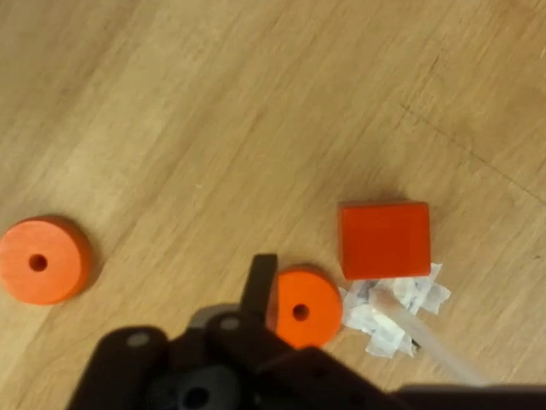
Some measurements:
Query: Depth estimate for pixel (342, 282), please. I need it in millimeters. Return JSON.
Result: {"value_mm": 225}
Query: How far apart, point to point, are the thin peg near (425, 335) and pixel (228, 141)? I need it in millimeters. Return JSON.
Result: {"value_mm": 112}
Query: the thin peg near (425, 335) further than 120 mm from cam
Return JSON.
Result: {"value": true}
Query: Please report the distance between the lens and pixel (232, 170). I need it in millimeters. Return JSON.
Result: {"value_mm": 223}
